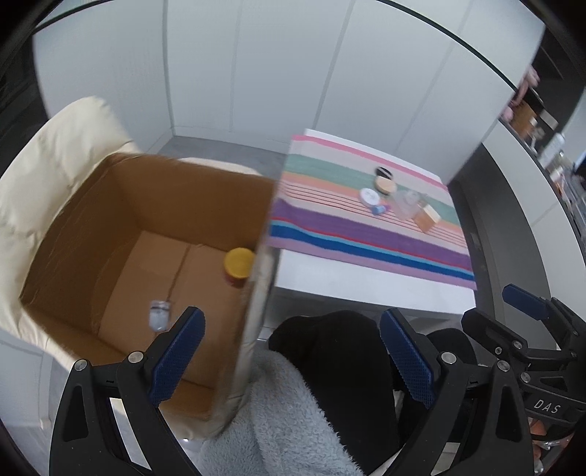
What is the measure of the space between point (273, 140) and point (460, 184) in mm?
1738

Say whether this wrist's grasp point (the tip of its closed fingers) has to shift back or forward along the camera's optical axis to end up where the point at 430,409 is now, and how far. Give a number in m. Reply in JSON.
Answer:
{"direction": "back", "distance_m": 0.088}

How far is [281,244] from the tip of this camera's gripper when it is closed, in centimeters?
30.4

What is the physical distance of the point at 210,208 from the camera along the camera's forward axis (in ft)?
1.094

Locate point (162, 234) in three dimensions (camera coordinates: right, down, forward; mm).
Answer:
(-273, -29, 425)

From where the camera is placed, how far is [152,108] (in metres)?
0.885

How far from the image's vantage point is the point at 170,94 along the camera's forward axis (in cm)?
95.6

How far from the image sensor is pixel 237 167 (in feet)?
1.358

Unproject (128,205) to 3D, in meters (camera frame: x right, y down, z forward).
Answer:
(-0.320, -0.082, 0.352)

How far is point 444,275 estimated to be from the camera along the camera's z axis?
47.3cm

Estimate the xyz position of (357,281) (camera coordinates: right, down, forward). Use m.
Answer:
(0.129, 0.065, 0.422)

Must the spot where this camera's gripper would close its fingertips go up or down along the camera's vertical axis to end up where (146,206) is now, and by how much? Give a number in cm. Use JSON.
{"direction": "up", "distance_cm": 11.1}

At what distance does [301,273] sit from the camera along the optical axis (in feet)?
1.346

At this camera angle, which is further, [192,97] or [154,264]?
[192,97]

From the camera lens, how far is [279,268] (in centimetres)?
40.7

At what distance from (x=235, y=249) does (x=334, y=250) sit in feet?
0.636

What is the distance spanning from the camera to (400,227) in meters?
0.515

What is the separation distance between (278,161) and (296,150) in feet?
2.210

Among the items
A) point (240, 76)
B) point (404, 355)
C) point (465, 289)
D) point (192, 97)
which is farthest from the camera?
point (192, 97)

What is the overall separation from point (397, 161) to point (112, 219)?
823 millimetres

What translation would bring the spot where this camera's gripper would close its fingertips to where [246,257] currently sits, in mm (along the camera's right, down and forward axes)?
(-76, -19, 249)

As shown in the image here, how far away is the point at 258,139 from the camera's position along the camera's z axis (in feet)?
3.940

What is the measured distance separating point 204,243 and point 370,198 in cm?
39.7

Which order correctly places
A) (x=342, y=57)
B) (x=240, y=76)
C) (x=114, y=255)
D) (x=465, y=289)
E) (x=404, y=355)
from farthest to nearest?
(x=240, y=76) > (x=342, y=57) > (x=465, y=289) > (x=114, y=255) > (x=404, y=355)

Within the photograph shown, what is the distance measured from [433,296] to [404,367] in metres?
0.458

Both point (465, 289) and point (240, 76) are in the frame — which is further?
point (240, 76)
